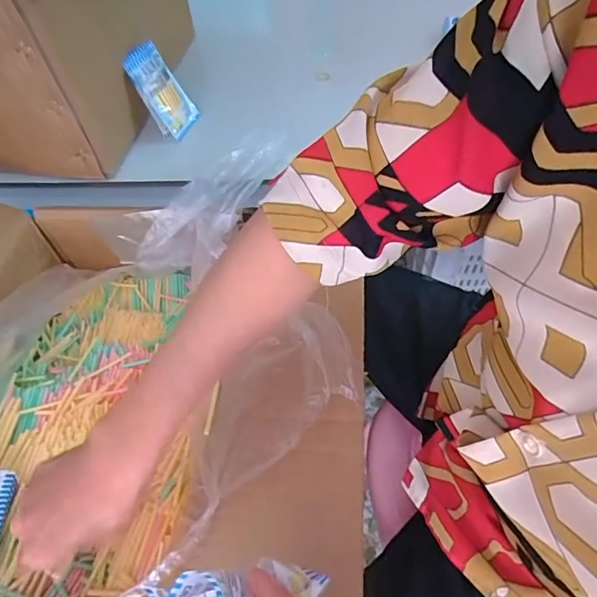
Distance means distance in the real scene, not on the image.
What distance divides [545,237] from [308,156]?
143 millimetres

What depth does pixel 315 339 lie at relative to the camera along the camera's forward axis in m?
0.392

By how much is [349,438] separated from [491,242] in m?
0.180

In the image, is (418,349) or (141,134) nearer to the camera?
(418,349)

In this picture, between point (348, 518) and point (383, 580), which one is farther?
point (383, 580)

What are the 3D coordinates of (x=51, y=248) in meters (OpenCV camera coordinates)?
(-0.307, -0.062, 0.572)

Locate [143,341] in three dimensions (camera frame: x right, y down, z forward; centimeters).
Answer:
(-17.9, 5.0, 52.9)

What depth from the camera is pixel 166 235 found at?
51.6 cm

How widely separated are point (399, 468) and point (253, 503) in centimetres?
30.7

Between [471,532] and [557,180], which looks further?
[471,532]

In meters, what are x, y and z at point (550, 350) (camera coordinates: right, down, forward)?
(0.132, 0.027, 0.240)

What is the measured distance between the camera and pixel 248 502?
0.339 m

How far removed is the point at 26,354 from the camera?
1.675ft

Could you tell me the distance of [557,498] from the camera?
23.4cm

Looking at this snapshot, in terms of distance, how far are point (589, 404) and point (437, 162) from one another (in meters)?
0.139

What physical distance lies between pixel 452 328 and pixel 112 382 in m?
0.403

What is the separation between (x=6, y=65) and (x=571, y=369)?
55.6cm

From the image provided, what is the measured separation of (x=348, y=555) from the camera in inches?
12.62

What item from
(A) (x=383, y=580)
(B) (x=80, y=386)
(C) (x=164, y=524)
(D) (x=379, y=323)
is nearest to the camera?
(C) (x=164, y=524)

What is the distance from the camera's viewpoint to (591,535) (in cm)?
21.3

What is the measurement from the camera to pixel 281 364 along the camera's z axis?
39.2 cm

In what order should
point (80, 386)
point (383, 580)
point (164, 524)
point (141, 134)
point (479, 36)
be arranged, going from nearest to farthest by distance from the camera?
point (479, 36), point (164, 524), point (383, 580), point (80, 386), point (141, 134)

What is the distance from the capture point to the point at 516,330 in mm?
263
